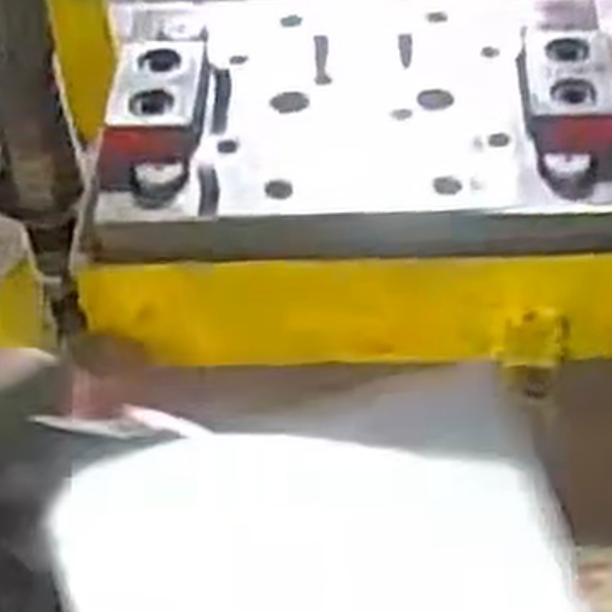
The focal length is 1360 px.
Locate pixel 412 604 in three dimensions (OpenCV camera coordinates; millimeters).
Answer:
(29, 81, 370)

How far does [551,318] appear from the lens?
58.6 centimetres

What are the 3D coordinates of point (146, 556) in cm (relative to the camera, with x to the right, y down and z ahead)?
(-4.2, 6.5, 36.1)

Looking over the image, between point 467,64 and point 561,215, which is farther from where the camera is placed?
point 467,64

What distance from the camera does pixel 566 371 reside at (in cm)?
59.4

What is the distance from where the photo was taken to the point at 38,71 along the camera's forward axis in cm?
59.3

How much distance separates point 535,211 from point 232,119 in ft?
0.463

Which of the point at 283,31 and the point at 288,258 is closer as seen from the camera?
the point at 288,258

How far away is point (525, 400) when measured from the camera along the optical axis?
597 mm

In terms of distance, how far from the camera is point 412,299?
593 mm

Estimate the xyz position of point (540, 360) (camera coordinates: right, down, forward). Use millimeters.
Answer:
(103, 24, 595)

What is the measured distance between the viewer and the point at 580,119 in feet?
1.906

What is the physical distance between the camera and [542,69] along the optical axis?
0.602 metres

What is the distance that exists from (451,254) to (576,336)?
67 mm

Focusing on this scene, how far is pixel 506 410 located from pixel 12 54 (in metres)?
0.262

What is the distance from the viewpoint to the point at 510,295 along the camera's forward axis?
1.919 ft

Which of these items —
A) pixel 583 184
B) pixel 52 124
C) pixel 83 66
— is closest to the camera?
pixel 583 184

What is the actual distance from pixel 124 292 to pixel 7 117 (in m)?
0.099

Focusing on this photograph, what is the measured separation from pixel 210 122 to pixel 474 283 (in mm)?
135

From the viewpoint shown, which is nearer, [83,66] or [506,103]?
[506,103]

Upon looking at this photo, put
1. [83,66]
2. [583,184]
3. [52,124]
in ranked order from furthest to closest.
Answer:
[83,66] → [52,124] → [583,184]

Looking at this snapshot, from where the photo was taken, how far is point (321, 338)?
0.603m

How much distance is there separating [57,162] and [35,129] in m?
0.019
